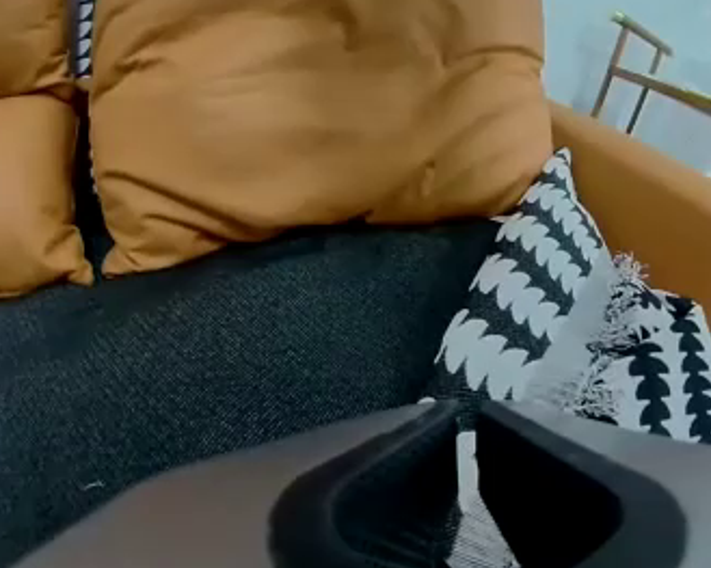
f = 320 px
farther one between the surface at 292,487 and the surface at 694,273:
The surface at 694,273.
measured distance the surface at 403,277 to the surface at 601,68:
860 mm.
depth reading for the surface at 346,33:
239 mm.
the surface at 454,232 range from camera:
328 mm.
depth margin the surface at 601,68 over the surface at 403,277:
301 mm.
